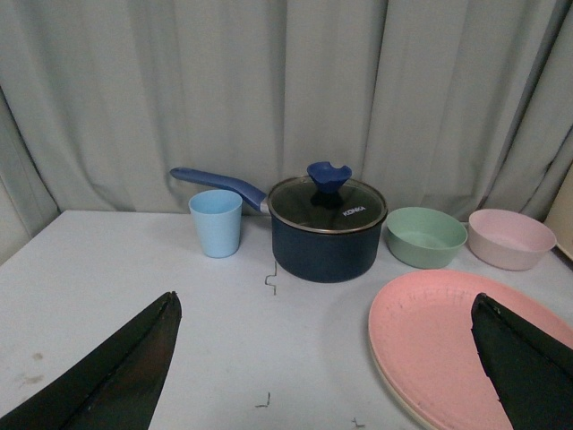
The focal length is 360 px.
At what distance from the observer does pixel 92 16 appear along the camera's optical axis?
1.479 ft

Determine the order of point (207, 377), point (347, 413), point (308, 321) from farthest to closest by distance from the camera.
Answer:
point (308, 321) → point (207, 377) → point (347, 413)

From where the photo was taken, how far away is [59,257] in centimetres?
54.1

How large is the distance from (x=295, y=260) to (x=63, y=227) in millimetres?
414

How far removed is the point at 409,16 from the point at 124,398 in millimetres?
504

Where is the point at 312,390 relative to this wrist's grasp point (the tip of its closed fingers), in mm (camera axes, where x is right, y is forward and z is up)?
(18, 255, -149)

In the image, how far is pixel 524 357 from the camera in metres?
0.080

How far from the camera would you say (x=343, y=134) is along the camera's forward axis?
0.547 metres

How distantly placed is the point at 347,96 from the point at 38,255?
52.3 cm

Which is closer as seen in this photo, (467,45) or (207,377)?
(207,377)

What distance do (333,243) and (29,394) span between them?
14.26 inches

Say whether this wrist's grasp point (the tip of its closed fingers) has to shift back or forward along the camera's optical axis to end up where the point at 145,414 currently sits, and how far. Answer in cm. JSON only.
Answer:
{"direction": "back", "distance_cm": 1.8}

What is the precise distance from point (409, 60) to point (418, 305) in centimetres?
32.0

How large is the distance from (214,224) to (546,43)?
0.514m

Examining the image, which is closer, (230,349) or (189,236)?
(230,349)

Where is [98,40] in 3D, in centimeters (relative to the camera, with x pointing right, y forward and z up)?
(-24.8, 46.5, 23.6)

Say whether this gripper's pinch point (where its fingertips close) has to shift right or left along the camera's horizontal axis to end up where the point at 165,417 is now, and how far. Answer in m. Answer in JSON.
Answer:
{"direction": "left", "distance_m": 0.123}

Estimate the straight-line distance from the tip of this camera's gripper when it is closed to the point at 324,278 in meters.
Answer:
0.398

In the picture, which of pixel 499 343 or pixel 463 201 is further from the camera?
pixel 463 201

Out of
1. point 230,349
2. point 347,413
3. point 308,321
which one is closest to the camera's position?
point 347,413

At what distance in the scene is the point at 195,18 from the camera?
1.477 ft

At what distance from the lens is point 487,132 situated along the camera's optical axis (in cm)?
54.0

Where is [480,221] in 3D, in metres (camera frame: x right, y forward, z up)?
(0.324, 0.593, -0.002)

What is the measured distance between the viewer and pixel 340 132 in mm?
544

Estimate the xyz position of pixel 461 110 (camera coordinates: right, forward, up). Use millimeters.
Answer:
(261, 529, 164)

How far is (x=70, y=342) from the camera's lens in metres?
0.408

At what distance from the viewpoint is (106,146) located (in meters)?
0.570
